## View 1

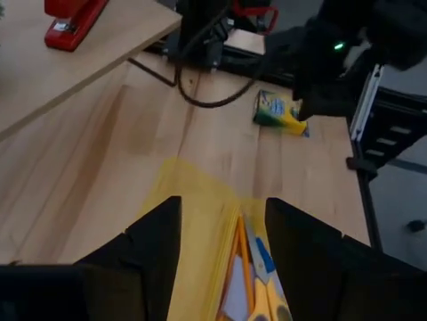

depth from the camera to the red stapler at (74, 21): 37.9 centimetres.
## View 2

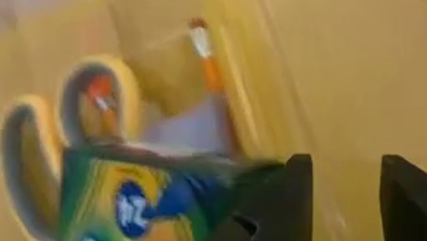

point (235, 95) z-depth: 20.4 centimetres.
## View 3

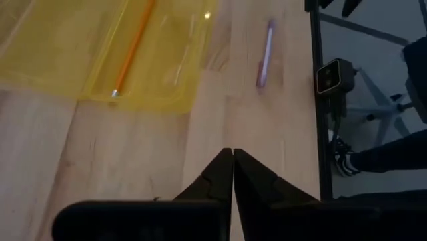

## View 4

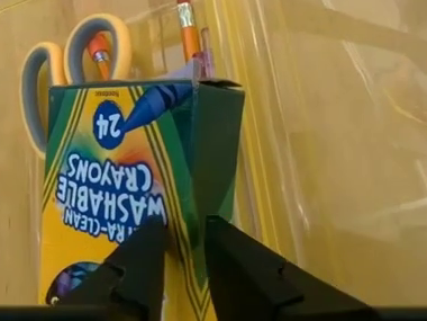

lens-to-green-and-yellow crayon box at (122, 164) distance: 10.6 centimetres.
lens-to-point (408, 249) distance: 15.4 centimetres.
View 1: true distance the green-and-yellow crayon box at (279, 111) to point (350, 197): 20.7 centimetres.
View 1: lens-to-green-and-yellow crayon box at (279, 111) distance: 58.1 centimetres.
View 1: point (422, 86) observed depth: 258.3 centimetres.
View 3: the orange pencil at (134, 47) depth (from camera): 29.6 centimetres.
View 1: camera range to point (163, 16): 45.9 centimetres.
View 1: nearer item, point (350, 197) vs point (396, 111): Point (350, 197).
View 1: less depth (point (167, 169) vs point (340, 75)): Point (340, 75).
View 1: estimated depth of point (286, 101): 60.5 centimetres.
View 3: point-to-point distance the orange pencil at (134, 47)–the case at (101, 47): 4.3 centimetres.
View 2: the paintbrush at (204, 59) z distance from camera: 21.5 centimetres.
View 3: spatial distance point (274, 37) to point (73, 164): 34.7 centimetres.
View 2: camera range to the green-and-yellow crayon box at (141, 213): 15.2 centimetres.
